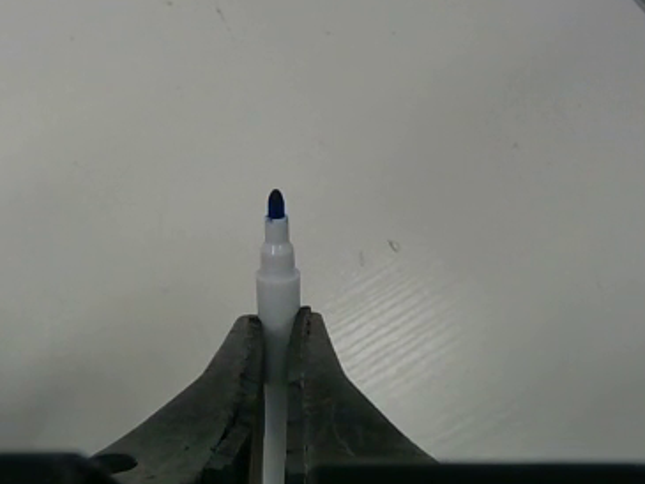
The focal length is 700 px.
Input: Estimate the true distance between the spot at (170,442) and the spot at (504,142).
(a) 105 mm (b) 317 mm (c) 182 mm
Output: b
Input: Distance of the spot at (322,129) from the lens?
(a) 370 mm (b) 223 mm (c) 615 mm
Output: a
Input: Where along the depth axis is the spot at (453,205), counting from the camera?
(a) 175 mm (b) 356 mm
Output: b
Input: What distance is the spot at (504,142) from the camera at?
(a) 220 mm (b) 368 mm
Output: b
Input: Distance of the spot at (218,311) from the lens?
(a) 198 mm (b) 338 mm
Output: b
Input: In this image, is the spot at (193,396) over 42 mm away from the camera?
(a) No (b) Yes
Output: b
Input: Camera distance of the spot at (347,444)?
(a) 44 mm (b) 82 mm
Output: b
